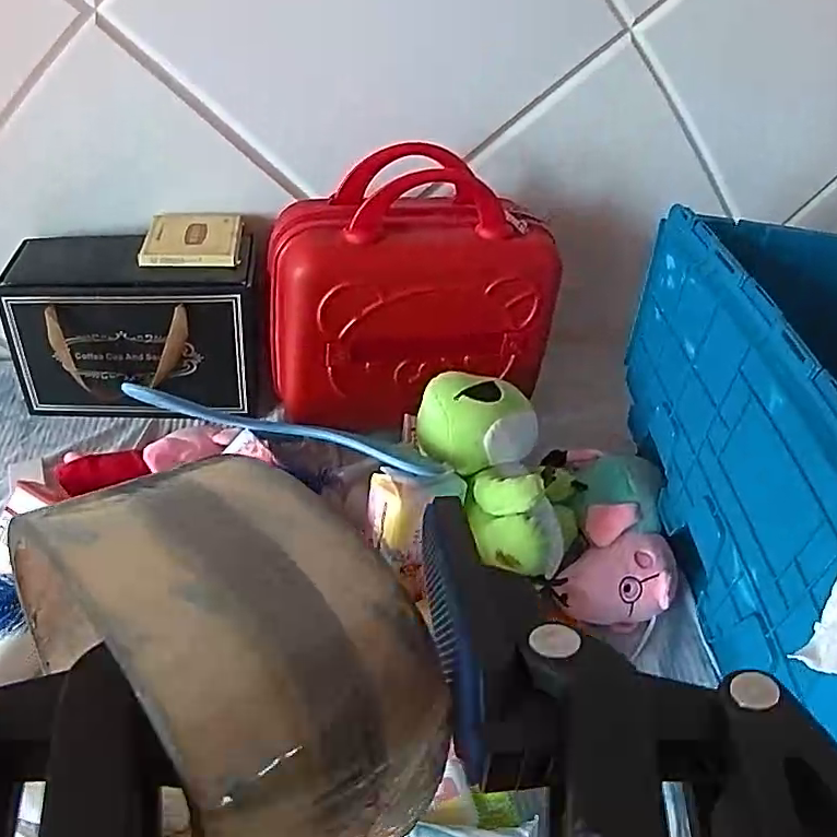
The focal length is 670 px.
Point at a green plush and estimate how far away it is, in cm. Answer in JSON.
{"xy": [471, 424], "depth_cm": 55.1}
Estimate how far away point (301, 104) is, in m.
0.696
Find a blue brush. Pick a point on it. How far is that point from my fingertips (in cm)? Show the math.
Where the fingertips would meet: at (345, 519), depth ≈ 13.1 cm
Blue brush: at (404, 463), depth ≈ 52.3 cm
Ahead = object depth - fingertip depth = 52.3 - 13.1 = 39.2 cm
Right of the fingertips ≈ 4.6 cm
Down from the fingertips ≈ 6.0 cm
Total distance = √(ahead² + right² + down²) = √(39.2² + 4.6² + 6.0²) = 39.9 cm
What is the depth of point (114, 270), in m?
0.666
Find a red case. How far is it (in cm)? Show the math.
Location: (387, 291)
Edge pixels: (270, 291), (558, 279)
Span in the image = √((558 - 270)² + (291 - 279)²) = 288 px
Real span ≈ 29.0 cm
Distance from the camera = focal length · real span / span in the image = 670 · 29.0 / 288 = 67.5 cm
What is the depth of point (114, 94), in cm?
65.9
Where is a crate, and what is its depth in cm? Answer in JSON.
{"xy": [781, 355], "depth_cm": 41.3}
